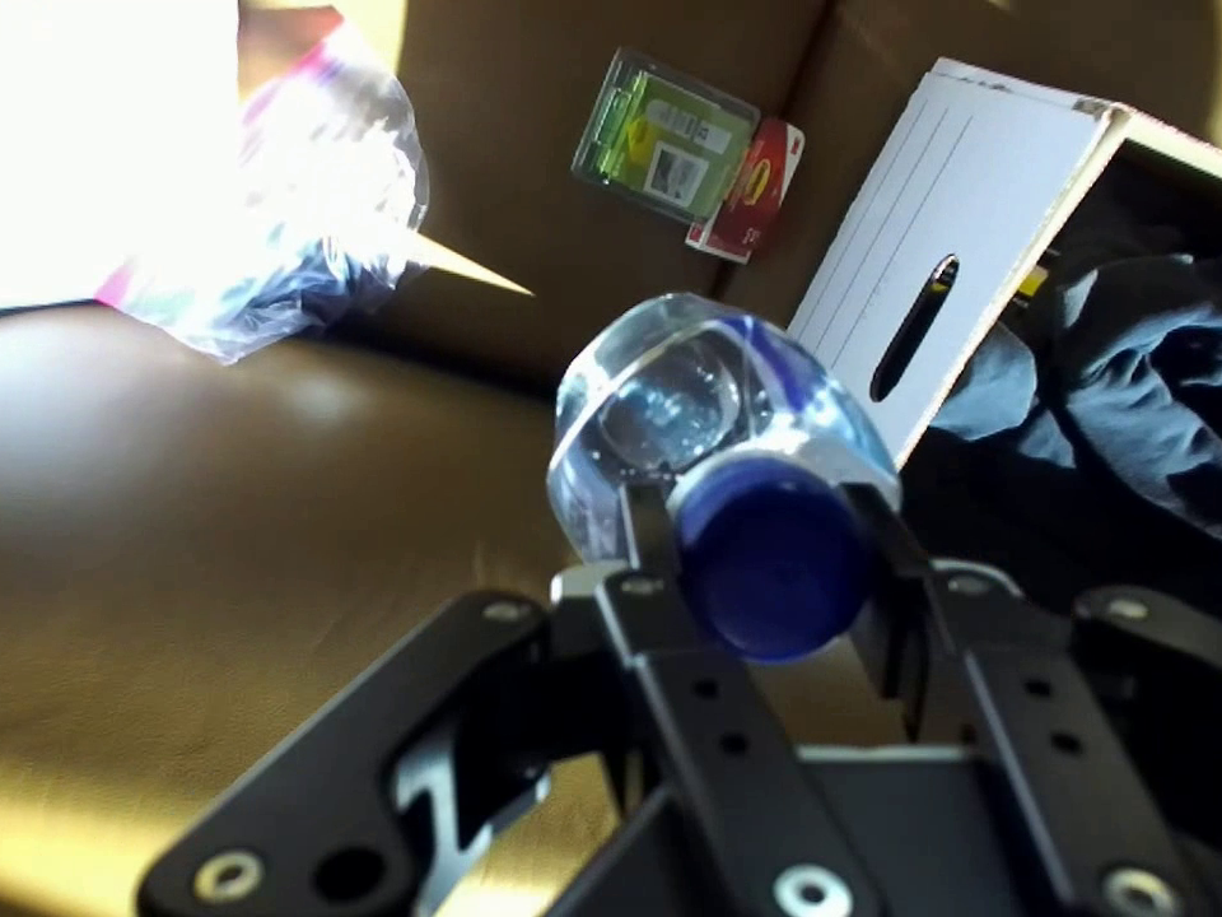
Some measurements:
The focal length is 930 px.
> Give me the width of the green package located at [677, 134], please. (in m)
0.125 m
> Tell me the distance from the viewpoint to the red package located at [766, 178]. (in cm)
74.7 cm
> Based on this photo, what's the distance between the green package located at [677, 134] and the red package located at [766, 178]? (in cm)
8.6 cm
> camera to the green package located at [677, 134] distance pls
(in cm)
71.2 cm
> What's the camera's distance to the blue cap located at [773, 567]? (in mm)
150 mm
